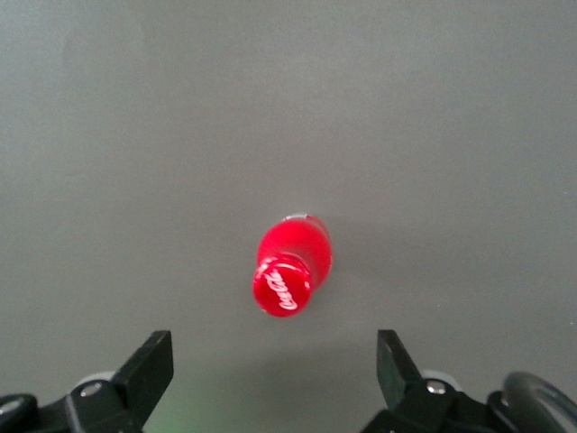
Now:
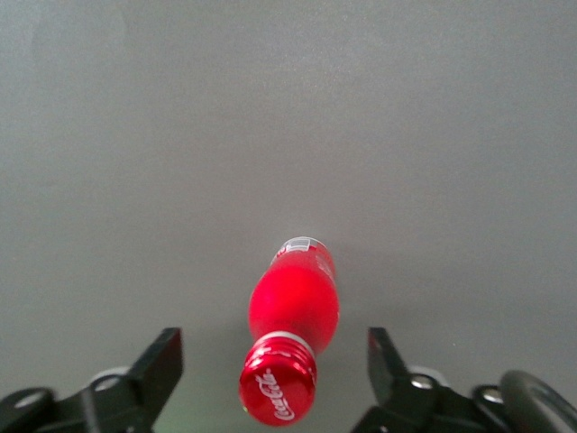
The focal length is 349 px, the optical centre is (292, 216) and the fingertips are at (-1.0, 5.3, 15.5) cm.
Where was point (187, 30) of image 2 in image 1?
[196, 36]
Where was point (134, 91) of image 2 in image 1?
[151, 90]
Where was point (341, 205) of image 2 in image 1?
[334, 183]
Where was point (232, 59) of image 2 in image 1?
[236, 60]
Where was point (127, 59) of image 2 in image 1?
[145, 62]
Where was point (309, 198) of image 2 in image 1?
[306, 178]
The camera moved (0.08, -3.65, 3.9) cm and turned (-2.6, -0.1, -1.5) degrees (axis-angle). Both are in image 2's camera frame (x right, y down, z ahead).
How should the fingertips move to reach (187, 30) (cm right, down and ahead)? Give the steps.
Same point in image 1: (196, 36)
Lens distortion: small
Corrected for the turn = (196, 36) rotated by (2.6, 0.1, 1.5) degrees = (199, 13)
Disparity in y = 13 - 30 = -17 px
Pixels from centre = 13 - 216 = -203 px
Depth = (focal length · move down - pixels from centre · move ahead) / disparity = (349 · (-3.65) - (-203) · 3.9) / (-17) = (-1273.85 - (-791.7)) / (-17) = -482.15 / (-17) = 28.4 cm
Right of the camera ≈ -8.7 cm
Down from the camera ≈ -15.4 cm
From the fingertips = (right, down, depth) - fingertips = (-8.7, -15.4, 28.4) - (-1.0, 5.3, 15.5) = (-7.7, -20.7, 12.9) cm
Would closing now pinch that exact spot? no
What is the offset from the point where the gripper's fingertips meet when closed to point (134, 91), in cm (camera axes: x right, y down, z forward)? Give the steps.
Same point in image 1: (151, 90)
Lens distortion: small
Corrected for the turn = (151, 90) rotated by (2.6, 0.1, 1.5) degrees = (153, 68)
Disparity in y = 68 - 91 = -23 px
Pixels from centre = 68 - 216 = -148 px
Depth = (focal length · move down - pixels from centre · move ahead) / disparity = (349 · (-3.65) - (-148) · 3.9) / (-23) = (-1273.85 - (-577.2)) / (-23) = -696.65 / (-23) = 30.3 cm
Right of the camera ≈ -13.9 cm
Down from the camera ≈ -11.0 cm
From the fingertips = (right, down, depth) - fingertips = (-13.9, -11.0, 30.3) - (-1.0, 5.3, 15.5) = (-12.9, -16.3, 14.8) cm
Would closing now pinch that exact spot? no
